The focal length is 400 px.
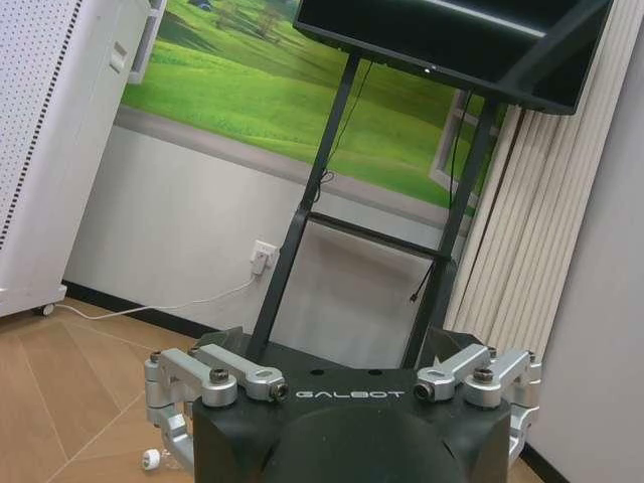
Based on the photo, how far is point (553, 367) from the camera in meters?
1.331

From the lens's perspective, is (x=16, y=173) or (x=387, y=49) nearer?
(x=16, y=173)

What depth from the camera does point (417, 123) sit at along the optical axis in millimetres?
1487

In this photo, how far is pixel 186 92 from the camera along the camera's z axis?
1.476 m

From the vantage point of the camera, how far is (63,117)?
0.997m

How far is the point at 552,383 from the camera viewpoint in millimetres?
1314

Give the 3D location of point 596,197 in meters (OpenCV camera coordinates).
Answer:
(0.992, -0.169, 1.382)

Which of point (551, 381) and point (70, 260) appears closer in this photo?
point (551, 381)

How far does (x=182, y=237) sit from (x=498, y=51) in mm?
1262

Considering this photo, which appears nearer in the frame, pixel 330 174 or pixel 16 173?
pixel 16 173

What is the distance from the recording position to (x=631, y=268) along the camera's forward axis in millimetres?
1151

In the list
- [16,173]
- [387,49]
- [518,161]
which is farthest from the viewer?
[518,161]

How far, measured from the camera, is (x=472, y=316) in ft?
4.453

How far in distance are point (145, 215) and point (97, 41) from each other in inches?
24.94

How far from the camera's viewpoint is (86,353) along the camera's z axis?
108.7 cm

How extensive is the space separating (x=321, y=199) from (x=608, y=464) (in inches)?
45.71

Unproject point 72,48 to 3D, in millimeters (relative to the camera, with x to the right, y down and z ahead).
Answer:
(-605, -488, 965)

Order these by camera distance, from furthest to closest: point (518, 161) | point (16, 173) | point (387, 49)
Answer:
point (518, 161)
point (387, 49)
point (16, 173)

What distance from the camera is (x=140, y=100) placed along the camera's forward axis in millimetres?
1474

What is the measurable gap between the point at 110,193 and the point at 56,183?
0.435 meters

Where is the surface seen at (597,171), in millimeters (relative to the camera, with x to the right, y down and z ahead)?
(1023, -269, 1419)

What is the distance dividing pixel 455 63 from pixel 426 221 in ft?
1.810

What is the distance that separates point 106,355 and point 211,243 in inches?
21.09
